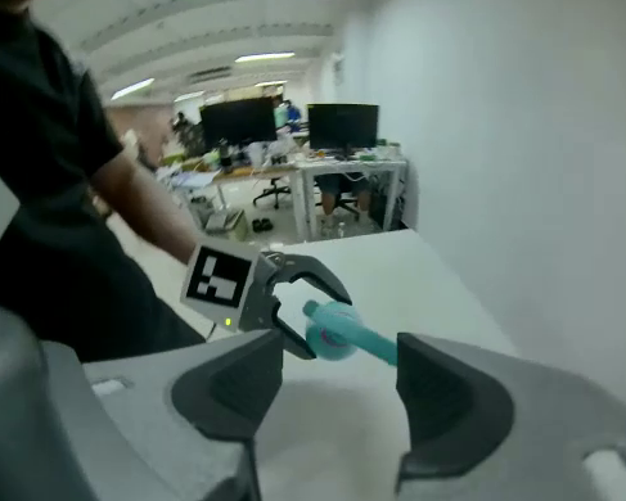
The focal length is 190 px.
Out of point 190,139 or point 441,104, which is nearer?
point 441,104

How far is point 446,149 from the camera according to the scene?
104.6cm

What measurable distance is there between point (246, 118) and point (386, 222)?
154.9 centimetres

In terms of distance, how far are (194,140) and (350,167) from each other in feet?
4.59

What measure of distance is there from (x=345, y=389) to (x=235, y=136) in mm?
1731

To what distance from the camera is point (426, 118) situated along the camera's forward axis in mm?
1141

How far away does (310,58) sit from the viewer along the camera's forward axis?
3.89m

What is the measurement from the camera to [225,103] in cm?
121.6

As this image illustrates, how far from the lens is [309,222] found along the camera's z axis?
195.4 centimetres

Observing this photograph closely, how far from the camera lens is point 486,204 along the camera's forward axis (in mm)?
850

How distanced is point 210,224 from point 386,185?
1679 millimetres

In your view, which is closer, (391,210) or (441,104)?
(441,104)

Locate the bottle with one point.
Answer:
(339, 332)

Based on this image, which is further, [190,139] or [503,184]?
[190,139]

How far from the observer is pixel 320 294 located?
462 mm

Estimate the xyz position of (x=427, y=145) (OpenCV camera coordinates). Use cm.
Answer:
(87.5, -81.3, 122.5)

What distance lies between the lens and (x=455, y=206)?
1106 millimetres

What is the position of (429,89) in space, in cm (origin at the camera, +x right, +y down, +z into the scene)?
(82.1, -117.4, 98.6)
